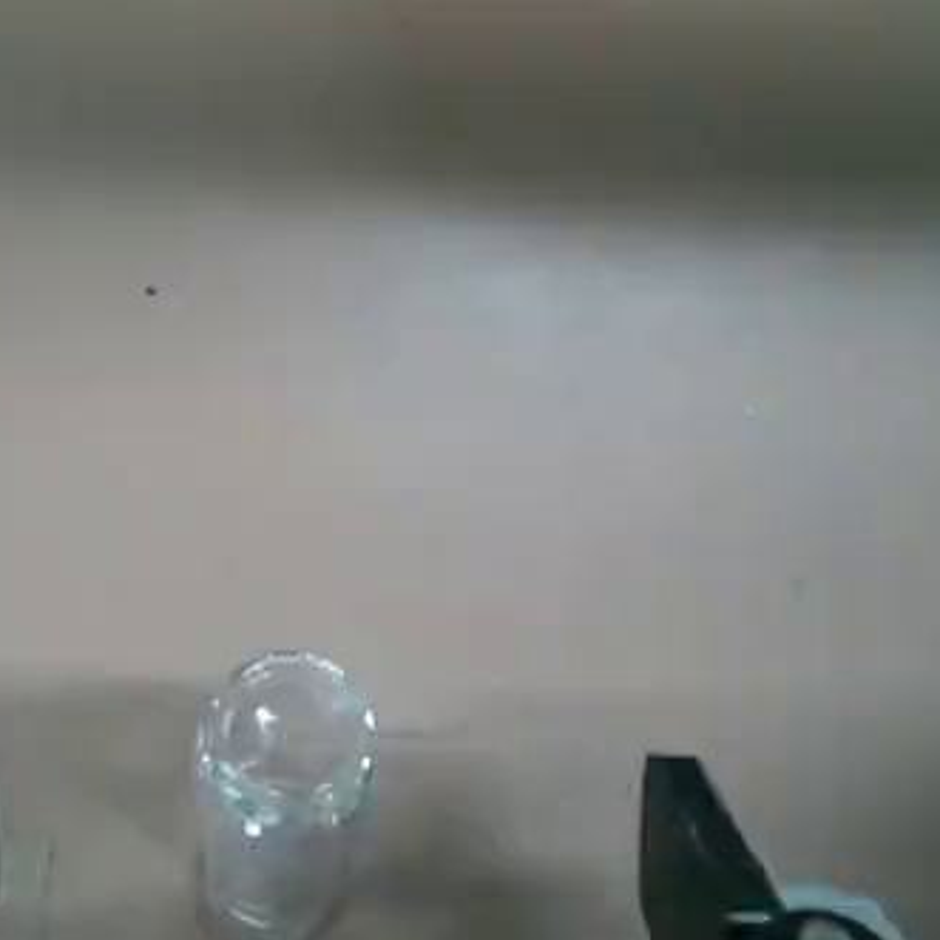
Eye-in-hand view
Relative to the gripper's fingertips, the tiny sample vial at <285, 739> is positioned 0.7 centimetres left, 0.0 centimetres up and 1.0 centimetres forward.
